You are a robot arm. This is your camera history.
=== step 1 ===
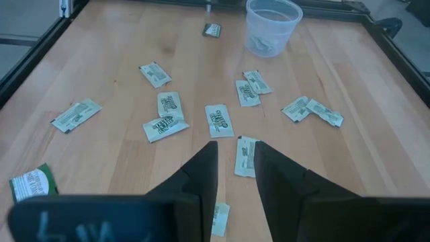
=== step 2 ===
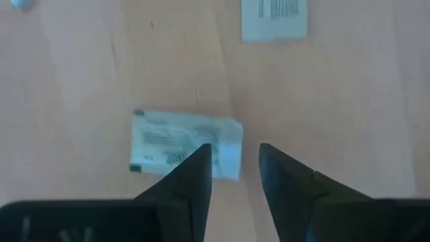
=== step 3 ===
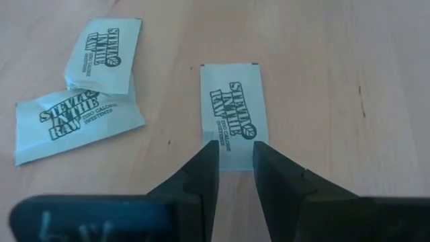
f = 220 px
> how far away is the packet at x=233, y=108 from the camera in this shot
approximately 4.7 inches
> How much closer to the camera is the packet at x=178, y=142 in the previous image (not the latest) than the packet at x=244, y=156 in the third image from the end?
7.2 inches
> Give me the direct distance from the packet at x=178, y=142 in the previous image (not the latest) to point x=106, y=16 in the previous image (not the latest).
approximately 3.1 inches
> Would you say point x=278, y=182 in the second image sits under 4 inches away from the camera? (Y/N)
Y
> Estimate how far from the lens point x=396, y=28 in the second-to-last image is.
approximately 4.5 inches
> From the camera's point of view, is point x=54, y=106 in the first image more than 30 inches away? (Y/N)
N
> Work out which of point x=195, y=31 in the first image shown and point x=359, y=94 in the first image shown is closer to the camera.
point x=359, y=94 in the first image shown
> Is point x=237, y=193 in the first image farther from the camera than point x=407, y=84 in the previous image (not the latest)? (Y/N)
Y
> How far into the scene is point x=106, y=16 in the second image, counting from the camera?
approximately 4.7 inches
